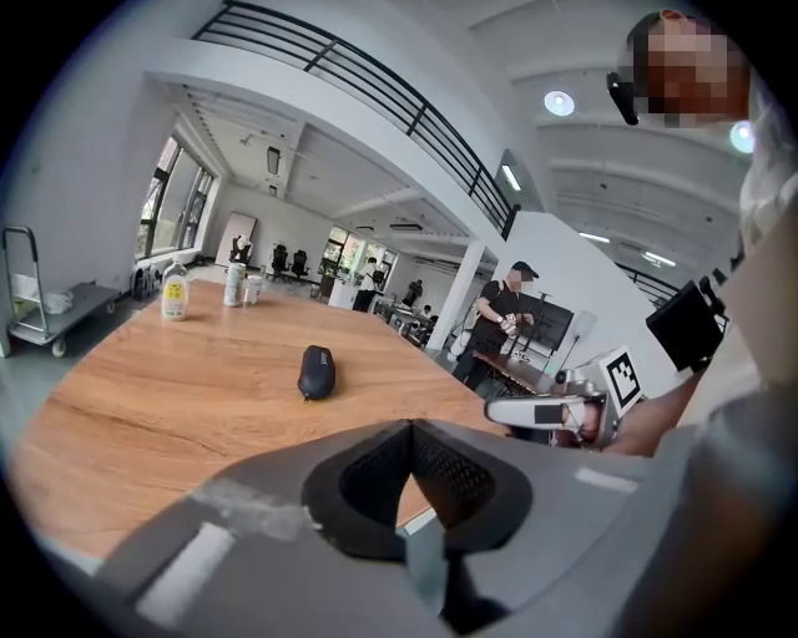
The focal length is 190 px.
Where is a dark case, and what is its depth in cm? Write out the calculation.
Pixel: (318, 373)
Edges: (299, 370), (336, 378)
Span in the image = √((336 - 299)² + (378 - 370)²) = 38 px
True span ≈ 6.8 cm
Distance = focal length · true span / span in the image = 190 · 6.8 / 38 = 34.0 cm
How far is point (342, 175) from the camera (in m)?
2.679
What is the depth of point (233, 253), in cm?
341.3
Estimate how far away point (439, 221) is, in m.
3.370
